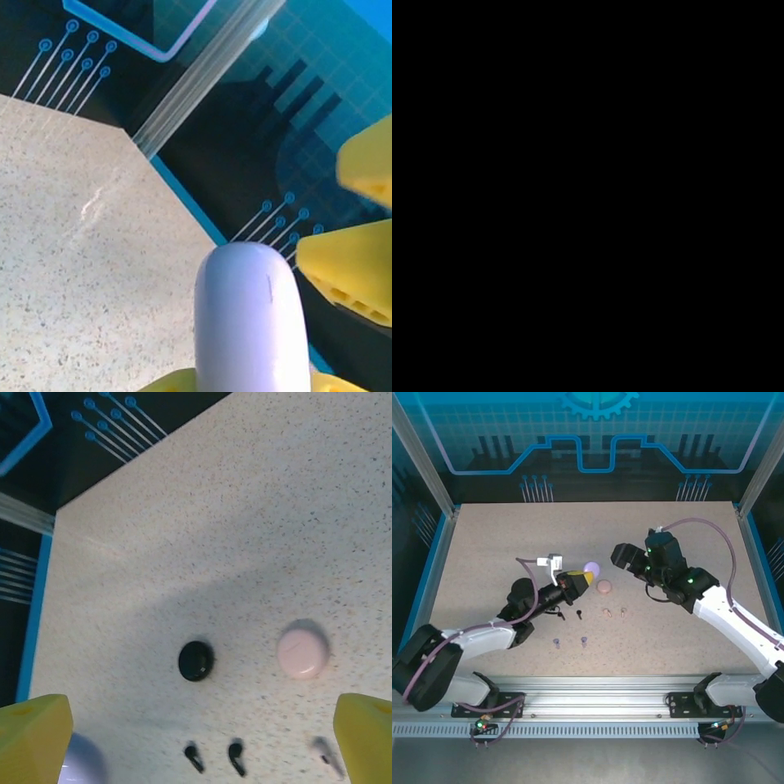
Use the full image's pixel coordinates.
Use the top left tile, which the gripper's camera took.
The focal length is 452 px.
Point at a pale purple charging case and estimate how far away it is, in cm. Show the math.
Position in the image: (249, 363)
Edges: (195, 371), (310, 365)
Span in pixels = sqrt((310 - 195)^2 + (371 - 365)^2) = 115 px
Real span: about 1.9 cm
Depth = focal length * real span / span in pixels = 452 * 1.9 / 115 = 7.5 cm
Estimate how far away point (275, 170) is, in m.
0.768
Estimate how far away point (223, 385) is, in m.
0.071
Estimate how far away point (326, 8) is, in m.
0.724
